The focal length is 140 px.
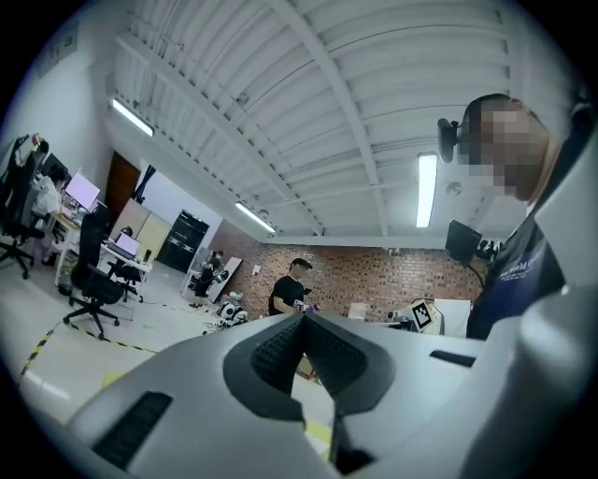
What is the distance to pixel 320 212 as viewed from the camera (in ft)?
9.952

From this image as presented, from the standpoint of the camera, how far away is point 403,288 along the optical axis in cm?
200.0

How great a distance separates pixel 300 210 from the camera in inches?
113.50

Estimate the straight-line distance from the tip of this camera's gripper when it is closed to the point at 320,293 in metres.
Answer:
2.895

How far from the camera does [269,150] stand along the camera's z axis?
6.232 feet

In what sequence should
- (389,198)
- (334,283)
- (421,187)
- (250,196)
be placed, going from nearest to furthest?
(421,187)
(389,198)
(334,283)
(250,196)

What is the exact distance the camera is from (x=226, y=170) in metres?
2.561

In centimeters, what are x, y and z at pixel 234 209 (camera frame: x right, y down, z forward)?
(-188.5, -90.9, 374.3)

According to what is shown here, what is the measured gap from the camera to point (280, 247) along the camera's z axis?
4128mm

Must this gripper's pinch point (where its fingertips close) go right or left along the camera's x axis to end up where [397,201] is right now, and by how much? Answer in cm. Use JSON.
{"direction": "right", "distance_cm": 156.4}

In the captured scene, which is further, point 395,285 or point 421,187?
point 395,285

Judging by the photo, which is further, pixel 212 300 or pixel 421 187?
pixel 212 300

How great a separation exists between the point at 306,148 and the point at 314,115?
46.9 cm

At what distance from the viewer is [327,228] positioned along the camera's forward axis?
139.90 inches

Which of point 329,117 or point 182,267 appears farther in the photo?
point 182,267

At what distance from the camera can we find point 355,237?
2.970m

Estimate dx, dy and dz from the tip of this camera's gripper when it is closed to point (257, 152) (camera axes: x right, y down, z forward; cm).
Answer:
(-70.3, -144.4, 185.7)

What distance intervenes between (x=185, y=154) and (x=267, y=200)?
216.3cm

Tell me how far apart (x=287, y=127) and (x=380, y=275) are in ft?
8.960

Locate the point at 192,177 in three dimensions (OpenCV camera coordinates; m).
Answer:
(-2.648, -1.547, 2.752)

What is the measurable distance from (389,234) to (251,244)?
14.361ft

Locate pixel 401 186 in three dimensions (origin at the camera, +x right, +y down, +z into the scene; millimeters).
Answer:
(1461, -801, 1751)

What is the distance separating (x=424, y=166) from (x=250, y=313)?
4428 mm

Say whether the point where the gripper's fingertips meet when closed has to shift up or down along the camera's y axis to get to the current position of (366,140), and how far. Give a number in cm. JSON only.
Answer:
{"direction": "up", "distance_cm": 110.7}

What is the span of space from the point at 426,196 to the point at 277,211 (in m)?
3.074

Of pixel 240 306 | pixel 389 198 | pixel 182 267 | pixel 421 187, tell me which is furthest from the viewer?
pixel 182 267

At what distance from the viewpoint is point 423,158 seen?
0.924 metres
